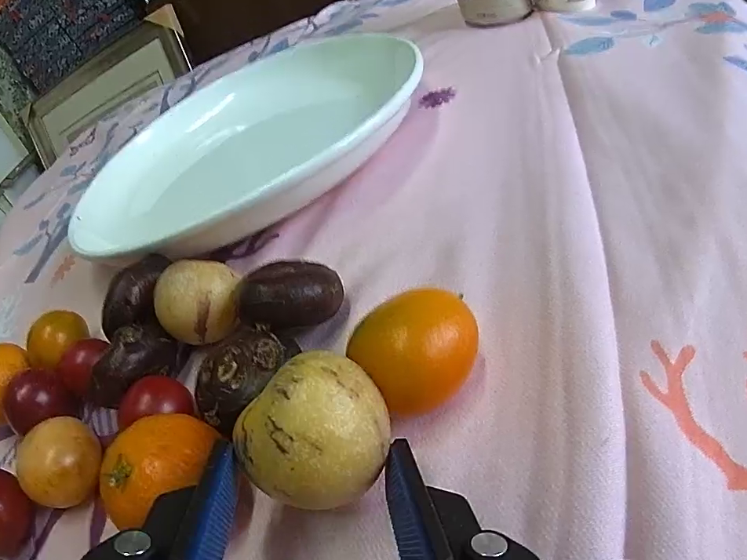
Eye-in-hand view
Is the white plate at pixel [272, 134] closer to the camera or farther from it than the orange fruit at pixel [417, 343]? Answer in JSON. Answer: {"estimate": "farther"}
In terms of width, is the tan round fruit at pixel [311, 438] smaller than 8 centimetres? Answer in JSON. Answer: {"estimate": true}
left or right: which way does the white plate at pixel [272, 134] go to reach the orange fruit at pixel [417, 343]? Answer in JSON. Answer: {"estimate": "right"}
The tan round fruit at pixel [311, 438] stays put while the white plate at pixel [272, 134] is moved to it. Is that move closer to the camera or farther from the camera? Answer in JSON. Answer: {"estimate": "closer"}
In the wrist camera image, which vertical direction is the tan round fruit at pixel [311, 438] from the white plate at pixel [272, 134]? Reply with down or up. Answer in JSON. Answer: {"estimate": "down"}
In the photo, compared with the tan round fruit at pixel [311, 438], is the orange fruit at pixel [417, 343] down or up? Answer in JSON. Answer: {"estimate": "up"}
